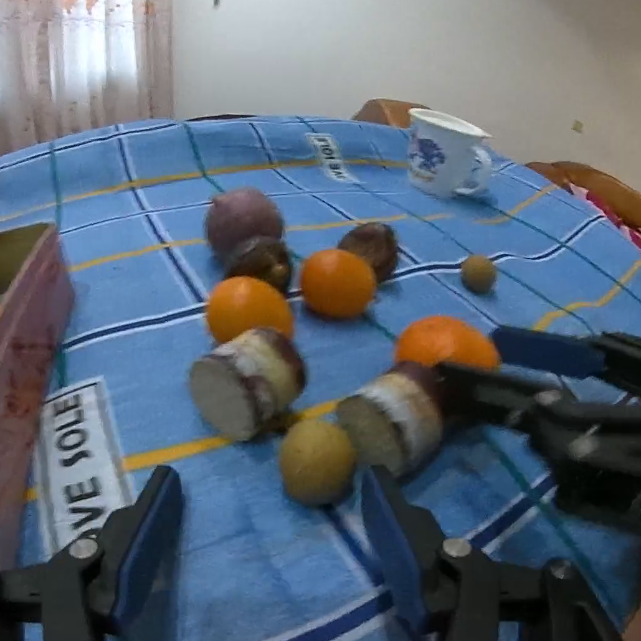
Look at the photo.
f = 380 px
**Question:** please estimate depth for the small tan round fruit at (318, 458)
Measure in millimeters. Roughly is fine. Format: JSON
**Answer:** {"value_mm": 111}

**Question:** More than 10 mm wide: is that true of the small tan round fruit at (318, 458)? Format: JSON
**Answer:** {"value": true}

